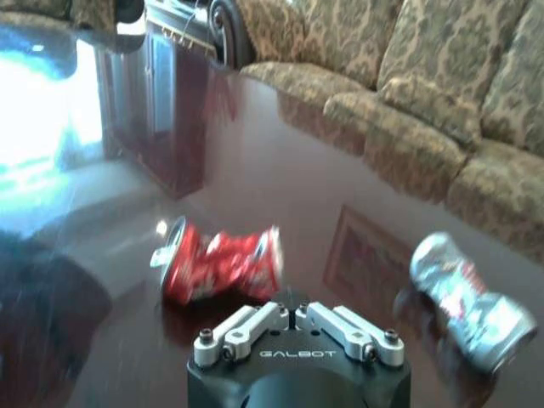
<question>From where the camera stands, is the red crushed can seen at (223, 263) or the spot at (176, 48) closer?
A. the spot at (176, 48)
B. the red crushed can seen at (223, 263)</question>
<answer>B</answer>
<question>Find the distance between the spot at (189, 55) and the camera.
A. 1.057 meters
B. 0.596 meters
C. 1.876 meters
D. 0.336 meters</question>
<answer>A</answer>
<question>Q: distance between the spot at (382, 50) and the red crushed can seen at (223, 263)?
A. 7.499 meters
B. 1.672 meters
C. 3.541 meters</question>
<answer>B</answer>
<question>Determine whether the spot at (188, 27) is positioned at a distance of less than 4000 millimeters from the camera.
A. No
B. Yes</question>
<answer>B</answer>
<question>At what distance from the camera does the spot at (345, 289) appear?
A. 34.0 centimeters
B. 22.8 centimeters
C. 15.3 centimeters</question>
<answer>A</answer>
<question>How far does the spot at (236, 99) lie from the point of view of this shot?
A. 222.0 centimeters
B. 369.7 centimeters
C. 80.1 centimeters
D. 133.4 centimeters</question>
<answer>C</answer>
